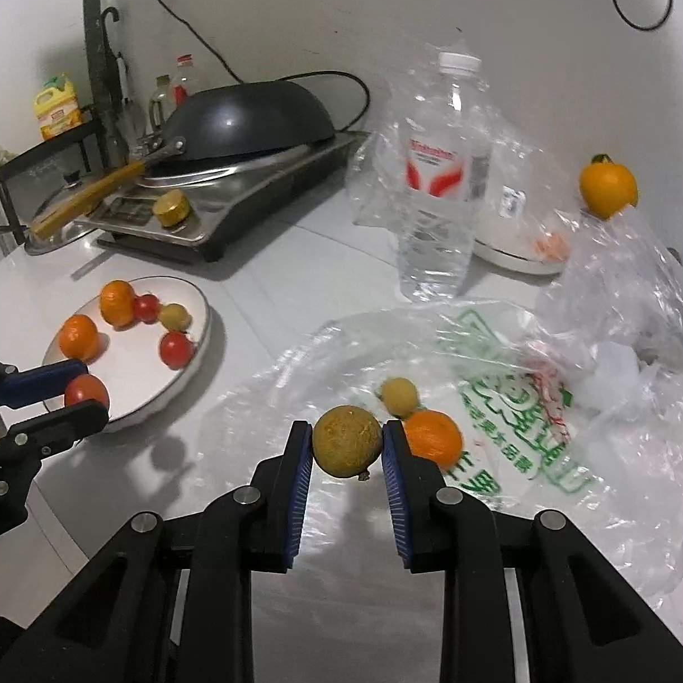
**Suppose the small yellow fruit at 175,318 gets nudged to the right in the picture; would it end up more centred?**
yes

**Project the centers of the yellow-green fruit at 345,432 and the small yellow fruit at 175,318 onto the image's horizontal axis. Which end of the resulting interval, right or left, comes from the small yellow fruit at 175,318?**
left

